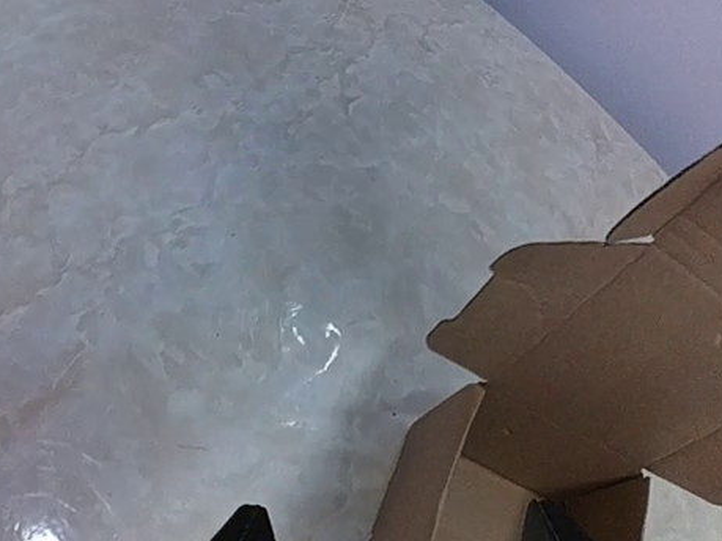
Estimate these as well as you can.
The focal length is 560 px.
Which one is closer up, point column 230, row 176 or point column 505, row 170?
point column 230, row 176
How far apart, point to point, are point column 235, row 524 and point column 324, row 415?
approx. 0.183 m
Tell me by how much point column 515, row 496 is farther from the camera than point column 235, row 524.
approx. 0.195 m
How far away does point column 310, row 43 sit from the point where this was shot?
approx. 0.416 m
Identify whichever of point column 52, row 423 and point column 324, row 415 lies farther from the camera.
point column 324, row 415
